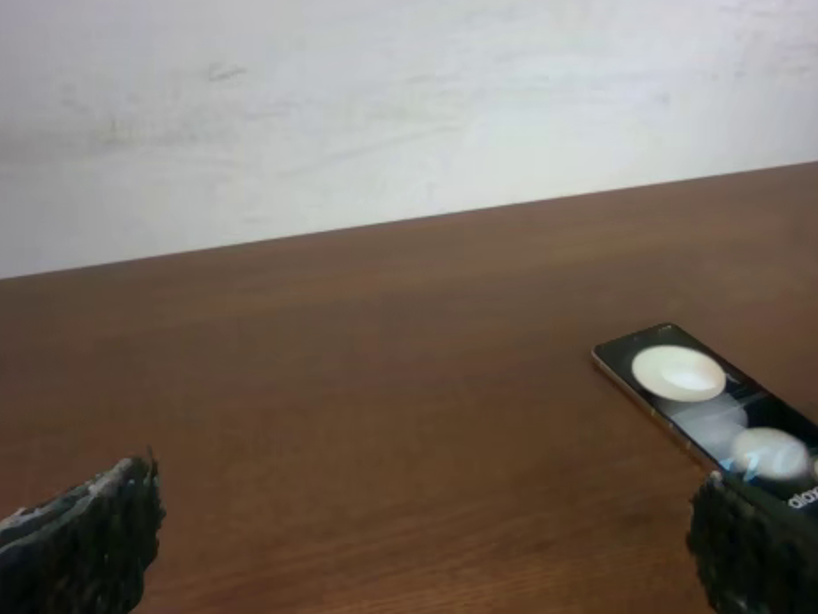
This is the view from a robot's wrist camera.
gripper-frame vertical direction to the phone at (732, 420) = down
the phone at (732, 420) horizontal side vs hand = right
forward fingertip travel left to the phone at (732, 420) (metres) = 0.194
